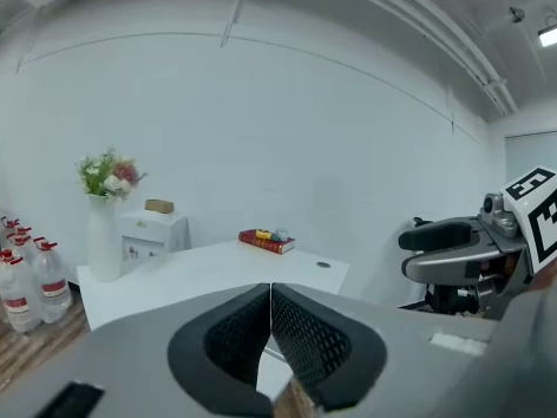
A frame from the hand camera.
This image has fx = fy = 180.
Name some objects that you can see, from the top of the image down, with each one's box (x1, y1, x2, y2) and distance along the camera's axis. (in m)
1. brown box: [145, 200, 175, 214]; 0.908 m
2. white cabinet: [118, 209, 189, 261]; 0.780 m
3. red book: [238, 229, 295, 255]; 0.979 m

